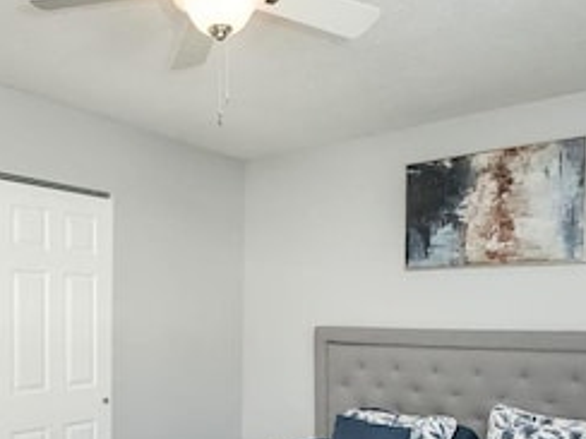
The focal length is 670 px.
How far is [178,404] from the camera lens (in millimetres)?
3862

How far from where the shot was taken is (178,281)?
3957 millimetres

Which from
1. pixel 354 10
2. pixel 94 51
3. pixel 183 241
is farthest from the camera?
pixel 183 241

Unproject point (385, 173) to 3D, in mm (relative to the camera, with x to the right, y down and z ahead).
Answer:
(488, -235, 4017)

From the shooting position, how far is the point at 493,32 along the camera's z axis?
9.12ft

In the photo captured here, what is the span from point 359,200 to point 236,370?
1344mm

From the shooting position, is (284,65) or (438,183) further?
(438,183)

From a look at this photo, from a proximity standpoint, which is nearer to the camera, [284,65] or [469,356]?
[284,65]

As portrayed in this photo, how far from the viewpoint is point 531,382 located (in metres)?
3.37

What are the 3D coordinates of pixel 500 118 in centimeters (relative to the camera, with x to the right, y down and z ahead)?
(99, -47, 370)

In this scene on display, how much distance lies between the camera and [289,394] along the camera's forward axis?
418 cm

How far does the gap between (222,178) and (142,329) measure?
3.88ft

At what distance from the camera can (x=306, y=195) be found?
4.29 m

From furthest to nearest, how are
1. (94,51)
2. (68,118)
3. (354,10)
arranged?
(68,118) → (94,51) → (354,10)

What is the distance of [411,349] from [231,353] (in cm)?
120

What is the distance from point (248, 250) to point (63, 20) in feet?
7.62

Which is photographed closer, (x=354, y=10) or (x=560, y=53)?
(x=354, y=10)

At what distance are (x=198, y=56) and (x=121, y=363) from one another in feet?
6.55

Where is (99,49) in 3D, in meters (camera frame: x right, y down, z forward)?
(-0.79, -0.68, 2.70)

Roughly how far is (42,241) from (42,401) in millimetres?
812

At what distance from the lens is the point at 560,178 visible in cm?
349

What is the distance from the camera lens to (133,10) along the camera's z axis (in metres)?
2.42

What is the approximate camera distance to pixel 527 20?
2694 millimetres
